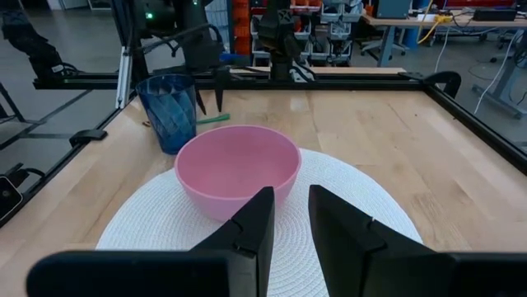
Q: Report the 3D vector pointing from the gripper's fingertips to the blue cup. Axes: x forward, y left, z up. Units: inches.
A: (12.4, 6.4, 2.3)
